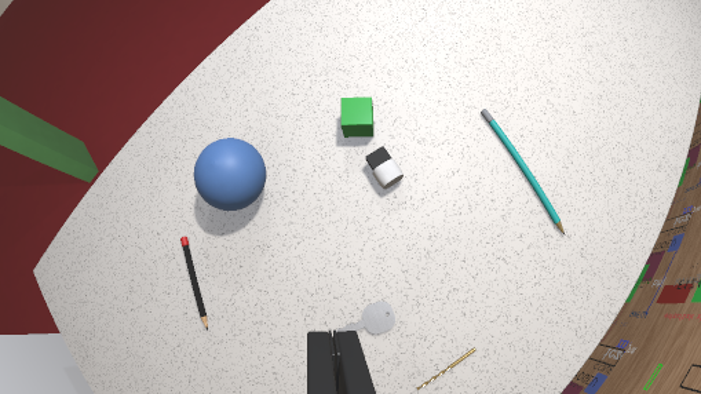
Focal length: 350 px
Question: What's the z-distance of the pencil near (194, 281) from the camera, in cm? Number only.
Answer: 31.9

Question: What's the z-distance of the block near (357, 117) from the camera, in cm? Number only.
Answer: 30.2

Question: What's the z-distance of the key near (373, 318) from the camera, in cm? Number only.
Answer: 27.7

